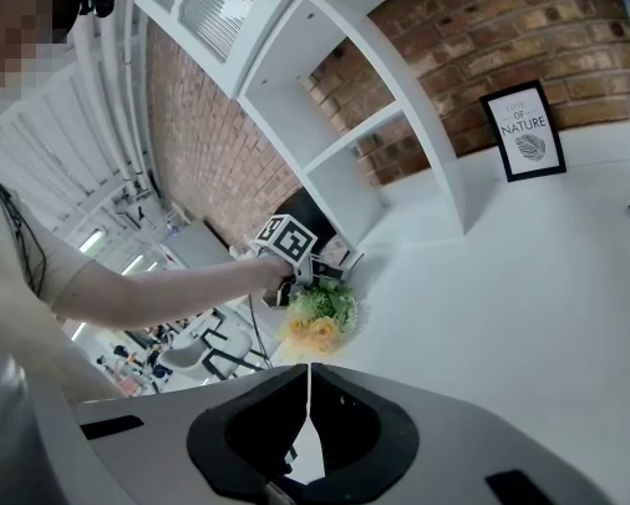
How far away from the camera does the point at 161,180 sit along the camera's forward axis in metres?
2.227

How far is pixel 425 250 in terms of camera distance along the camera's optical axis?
34.1 cm

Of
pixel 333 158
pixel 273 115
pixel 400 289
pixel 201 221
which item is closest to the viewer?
pixel 400 289

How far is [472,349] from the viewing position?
16.0 cm

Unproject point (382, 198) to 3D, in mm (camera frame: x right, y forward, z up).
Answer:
(226, 607, 181)

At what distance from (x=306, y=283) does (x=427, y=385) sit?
0.232 metres

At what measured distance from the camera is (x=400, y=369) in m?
0.195

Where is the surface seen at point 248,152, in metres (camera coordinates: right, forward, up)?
(-0.354, 0.937, 0.546)

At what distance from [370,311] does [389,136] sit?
1.751 feet

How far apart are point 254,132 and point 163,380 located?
14.407 feet

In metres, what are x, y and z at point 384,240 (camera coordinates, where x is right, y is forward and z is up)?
(0.171, 0.453, 0.033)

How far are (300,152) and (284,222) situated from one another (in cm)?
23.4

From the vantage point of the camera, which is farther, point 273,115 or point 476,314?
point 273,115

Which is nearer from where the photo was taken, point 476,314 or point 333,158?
point 476,314

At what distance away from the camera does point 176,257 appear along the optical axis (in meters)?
1.845

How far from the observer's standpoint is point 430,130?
262 mm

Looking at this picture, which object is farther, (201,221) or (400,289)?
(201,221)

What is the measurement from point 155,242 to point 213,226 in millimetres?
1014

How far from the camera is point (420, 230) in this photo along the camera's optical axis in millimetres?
394

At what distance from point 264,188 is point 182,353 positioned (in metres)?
1.237

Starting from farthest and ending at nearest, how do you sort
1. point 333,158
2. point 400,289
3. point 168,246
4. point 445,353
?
point 168,246
point 333,158
point 400,289
point 445,353

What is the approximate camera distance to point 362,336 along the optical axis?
0.272m

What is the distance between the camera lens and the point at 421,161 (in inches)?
20.44
